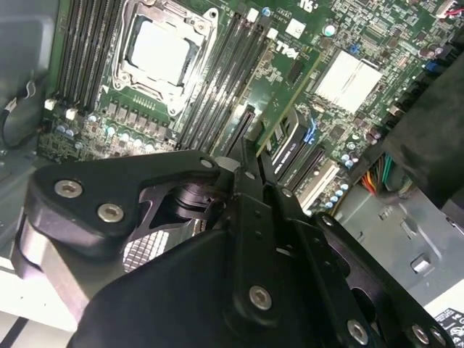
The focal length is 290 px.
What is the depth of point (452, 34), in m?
0.237
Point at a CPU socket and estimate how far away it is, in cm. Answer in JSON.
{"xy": [167, 40], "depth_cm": 24.2}
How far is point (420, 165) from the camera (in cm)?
21.2
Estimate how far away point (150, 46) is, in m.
0.245
